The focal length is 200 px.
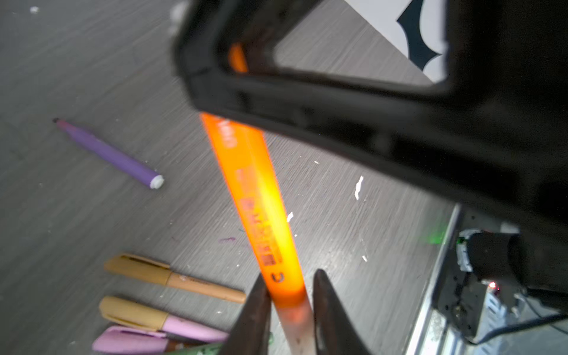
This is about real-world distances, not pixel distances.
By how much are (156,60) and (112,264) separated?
0.760ft

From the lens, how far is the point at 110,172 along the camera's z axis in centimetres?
21.6

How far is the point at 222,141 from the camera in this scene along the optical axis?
2.38 inches

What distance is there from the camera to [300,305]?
0.079 metres

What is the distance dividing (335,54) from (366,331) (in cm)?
38.8

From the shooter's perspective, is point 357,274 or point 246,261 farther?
point 357,274

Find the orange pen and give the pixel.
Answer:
[261, 199]

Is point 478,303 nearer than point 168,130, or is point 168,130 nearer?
point 168,130

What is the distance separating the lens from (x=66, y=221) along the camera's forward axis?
19.7 centimetres

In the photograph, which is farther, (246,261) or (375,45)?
(375,45)

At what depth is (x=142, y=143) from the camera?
232 mm

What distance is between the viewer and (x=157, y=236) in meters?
0.213

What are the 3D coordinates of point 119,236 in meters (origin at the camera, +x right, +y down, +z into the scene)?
(-0.178, 0.065, 0.204)

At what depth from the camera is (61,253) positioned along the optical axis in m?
0.190

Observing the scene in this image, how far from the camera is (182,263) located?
0.212 metres

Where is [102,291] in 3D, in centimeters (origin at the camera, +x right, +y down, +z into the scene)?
(-18.2, 11.0, 19.0)

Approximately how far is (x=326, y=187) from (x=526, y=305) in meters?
0.364

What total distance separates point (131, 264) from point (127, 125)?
14.5 centimetres
